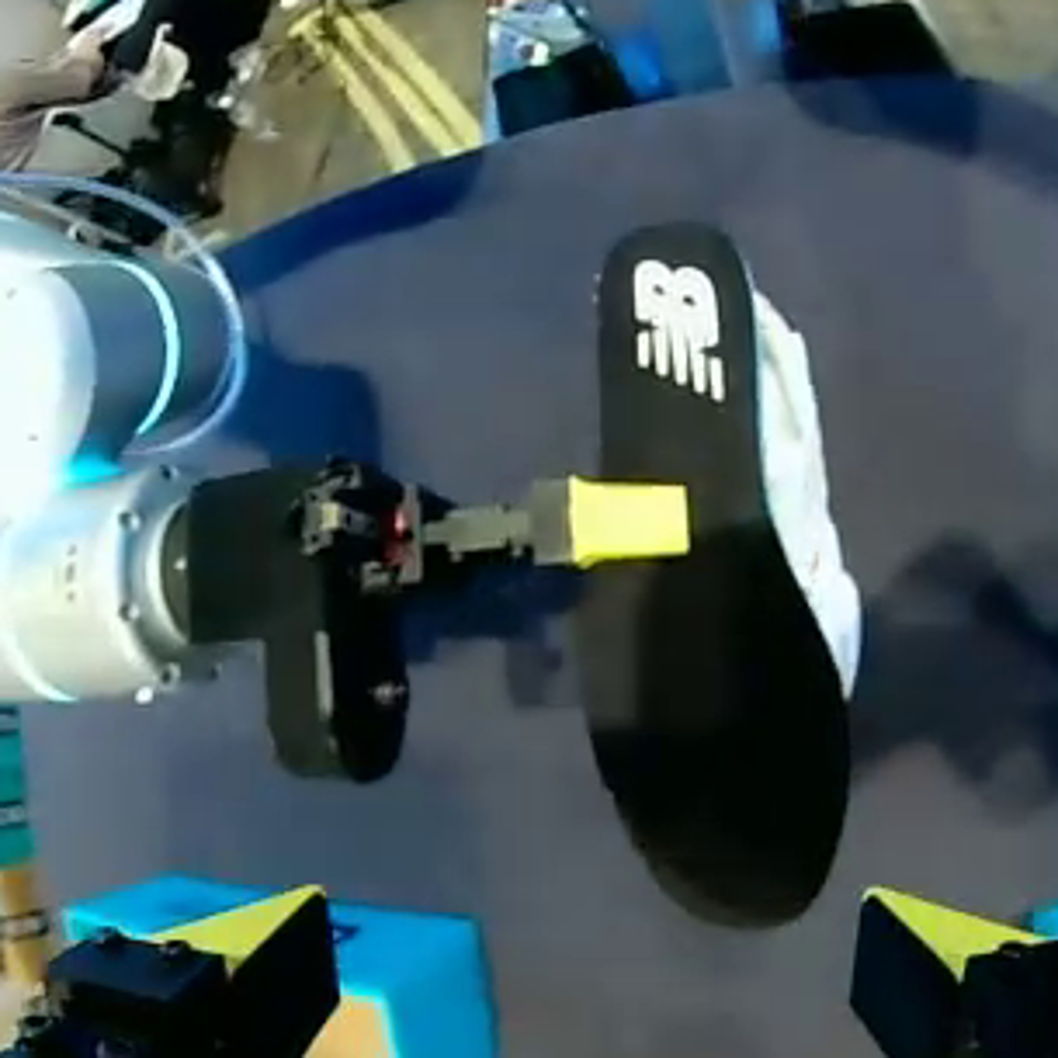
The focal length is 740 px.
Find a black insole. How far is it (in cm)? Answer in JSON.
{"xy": [709, 667], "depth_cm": 24.1}
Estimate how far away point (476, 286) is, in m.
0.54
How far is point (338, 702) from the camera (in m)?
0.23
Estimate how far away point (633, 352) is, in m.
0.25
